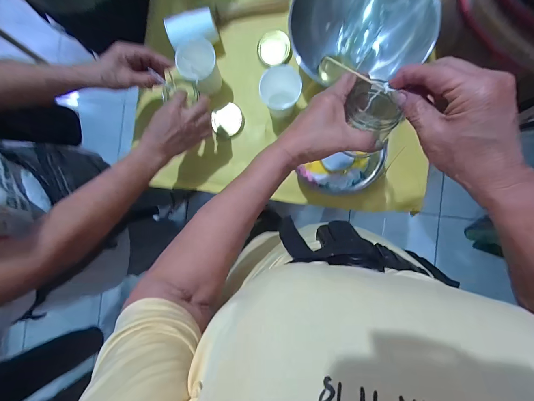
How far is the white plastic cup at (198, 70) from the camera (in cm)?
47.4
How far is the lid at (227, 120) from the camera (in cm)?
51.9
